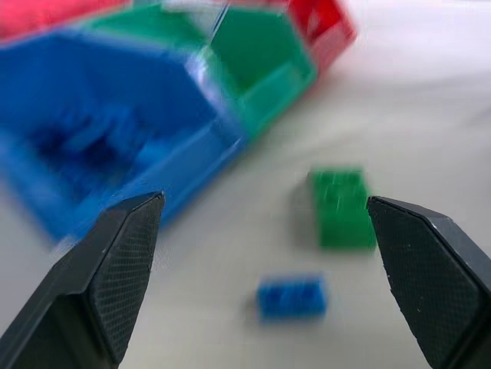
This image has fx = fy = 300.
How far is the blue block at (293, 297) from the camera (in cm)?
14.1
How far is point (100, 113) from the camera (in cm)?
25.4
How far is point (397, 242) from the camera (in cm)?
8.4
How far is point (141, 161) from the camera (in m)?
0.190
